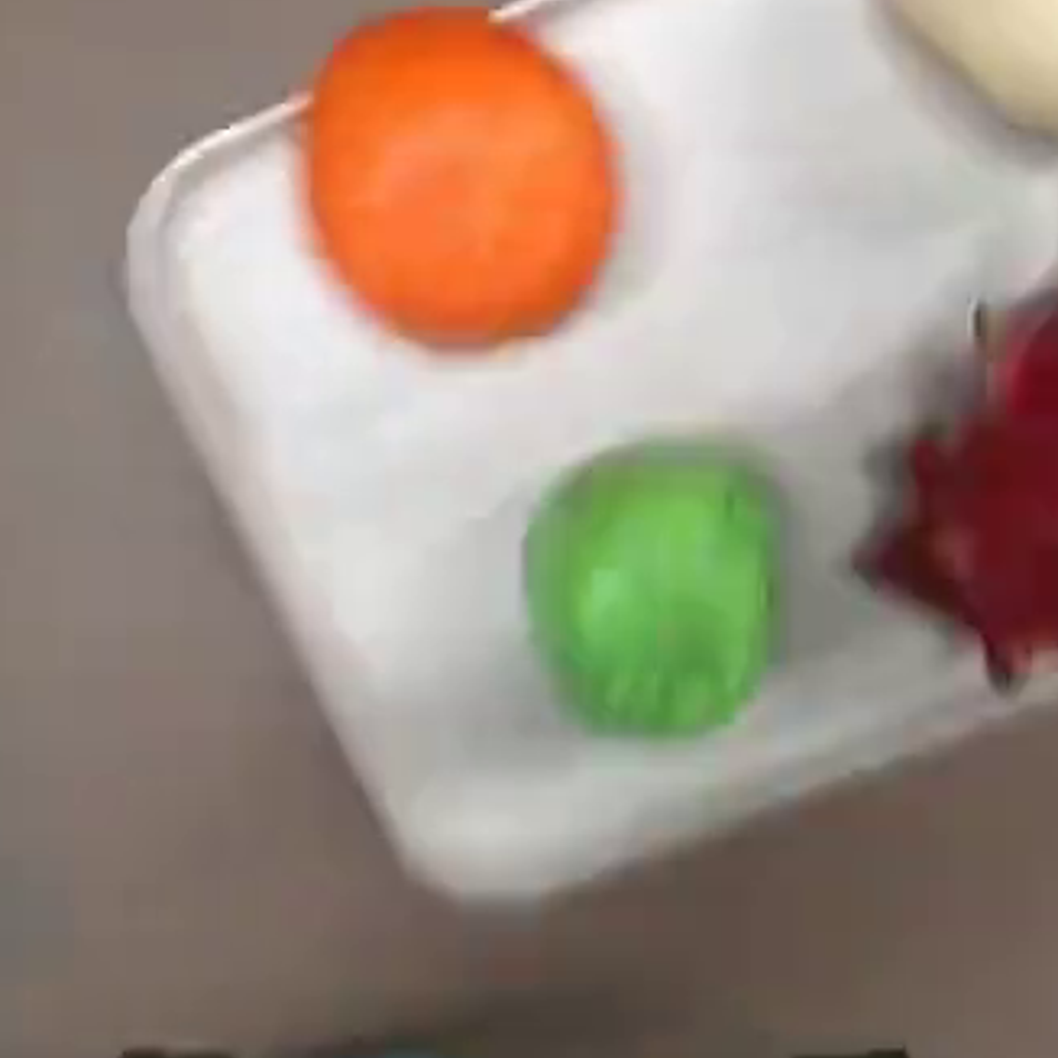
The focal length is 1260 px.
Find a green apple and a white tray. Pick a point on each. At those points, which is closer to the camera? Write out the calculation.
Green apple: pixel (655, 587), depth ≈ 28.6 cm
White tray: pixel (302, 415), depth ≈ 33.7 cm
Comparison: 28.6 < 33.7
Answer: green apple
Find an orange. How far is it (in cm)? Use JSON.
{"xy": [457, 176], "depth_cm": 25.8}
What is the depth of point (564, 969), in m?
0.387
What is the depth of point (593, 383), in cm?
33.8
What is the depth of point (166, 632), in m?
0.353
